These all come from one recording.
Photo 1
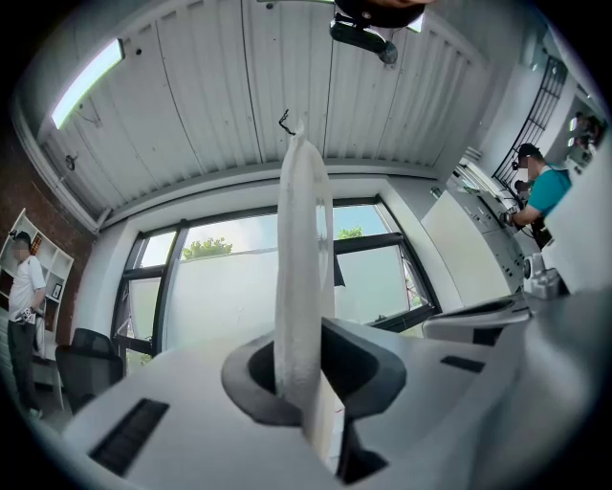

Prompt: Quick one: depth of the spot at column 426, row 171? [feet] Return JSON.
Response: {"value_ft": 5.2}

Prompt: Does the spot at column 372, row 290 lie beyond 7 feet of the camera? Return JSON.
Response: {"value": false}

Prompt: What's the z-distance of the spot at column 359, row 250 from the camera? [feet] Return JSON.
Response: {"value_ft": 4.4}

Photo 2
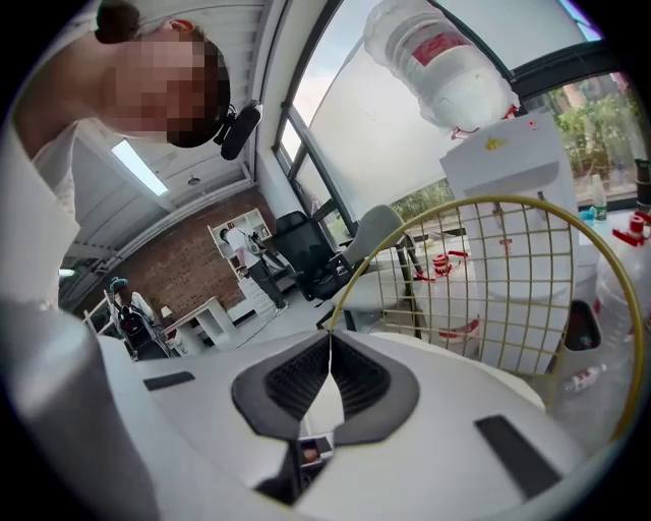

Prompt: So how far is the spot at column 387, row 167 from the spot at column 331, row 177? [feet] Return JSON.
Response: {"value_ft": 2.4}

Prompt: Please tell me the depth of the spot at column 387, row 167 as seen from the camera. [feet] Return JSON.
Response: {"value_ft": 3.6}

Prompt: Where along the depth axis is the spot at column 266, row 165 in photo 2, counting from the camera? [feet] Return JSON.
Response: {"value_ft": 7.4}

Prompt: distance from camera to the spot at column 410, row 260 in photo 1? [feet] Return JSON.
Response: {"value_ft": 4.1}

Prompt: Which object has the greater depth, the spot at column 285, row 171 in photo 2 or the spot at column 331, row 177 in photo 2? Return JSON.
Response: {"value": "spot at column 285, row 171 in photo 2"}

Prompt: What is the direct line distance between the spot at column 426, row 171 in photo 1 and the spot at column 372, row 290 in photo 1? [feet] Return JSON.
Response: {"value_ft": 6.3}

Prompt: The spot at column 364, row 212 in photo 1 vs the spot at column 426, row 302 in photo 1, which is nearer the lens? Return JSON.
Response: {"value": "spot at column 426, row 302 in photo 1"}

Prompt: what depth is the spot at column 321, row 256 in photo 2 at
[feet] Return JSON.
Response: {"value_ft": 4.9}

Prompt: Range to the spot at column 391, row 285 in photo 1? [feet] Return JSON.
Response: {"value_ft": 4.0}

